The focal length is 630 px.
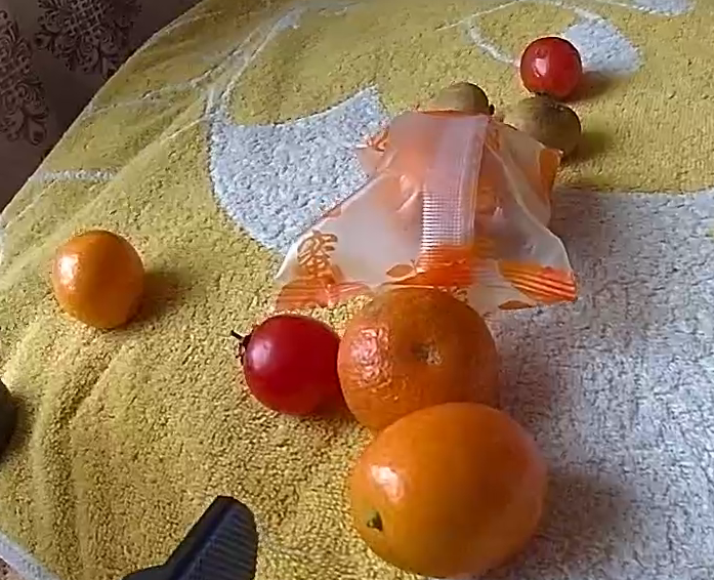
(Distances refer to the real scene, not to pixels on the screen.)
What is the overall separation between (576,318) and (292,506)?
0.314 feet

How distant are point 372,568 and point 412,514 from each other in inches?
1.52

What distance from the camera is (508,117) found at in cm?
22.3

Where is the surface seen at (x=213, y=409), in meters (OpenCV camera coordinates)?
(-0.046, 0.036, 0.190)

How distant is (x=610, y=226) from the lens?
19.4cm

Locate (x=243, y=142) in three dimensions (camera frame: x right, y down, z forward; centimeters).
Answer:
(-6.0, -7.4, 31.4)

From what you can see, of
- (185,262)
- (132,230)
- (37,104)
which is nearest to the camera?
(185,262)

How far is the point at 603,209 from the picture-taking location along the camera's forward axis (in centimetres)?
20.1

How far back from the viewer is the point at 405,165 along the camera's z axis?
17.1 cm

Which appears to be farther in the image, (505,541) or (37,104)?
(37,104)

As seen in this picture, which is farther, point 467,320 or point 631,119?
point 631,119

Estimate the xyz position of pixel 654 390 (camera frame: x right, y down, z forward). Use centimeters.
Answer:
(7.6, 2.6, 14.8)

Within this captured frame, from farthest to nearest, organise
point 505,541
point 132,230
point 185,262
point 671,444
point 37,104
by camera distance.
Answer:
point 37,104
point 132,230
point 185,262
point 671,444
point 505,541

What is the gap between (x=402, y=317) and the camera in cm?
14.9

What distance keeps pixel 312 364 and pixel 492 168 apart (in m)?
0.072

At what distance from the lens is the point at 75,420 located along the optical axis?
0.209m

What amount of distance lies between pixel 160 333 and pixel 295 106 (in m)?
0.156

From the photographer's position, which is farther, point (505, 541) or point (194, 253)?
point (194, 253)

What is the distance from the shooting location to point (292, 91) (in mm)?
342

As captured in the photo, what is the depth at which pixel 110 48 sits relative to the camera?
0.628m

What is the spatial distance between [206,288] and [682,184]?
180 millimetres

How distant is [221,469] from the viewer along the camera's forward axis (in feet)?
0.564

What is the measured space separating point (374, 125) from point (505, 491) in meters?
0.211
